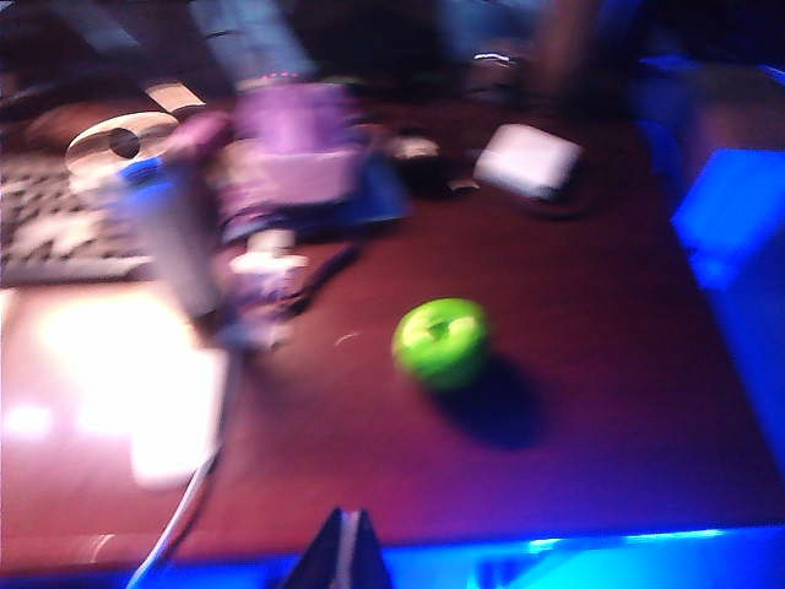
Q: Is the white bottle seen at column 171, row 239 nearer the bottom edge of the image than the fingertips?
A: no
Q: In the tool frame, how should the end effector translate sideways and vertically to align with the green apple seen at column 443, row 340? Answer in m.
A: right: 0.040 meters, down: 0.183 meters
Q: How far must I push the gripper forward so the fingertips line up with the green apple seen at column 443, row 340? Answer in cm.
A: 33.1 centimeters
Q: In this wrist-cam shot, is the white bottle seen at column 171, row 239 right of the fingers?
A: no
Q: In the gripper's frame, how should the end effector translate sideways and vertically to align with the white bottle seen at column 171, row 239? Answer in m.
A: left: 0.189 meters, down: 0.106 meters
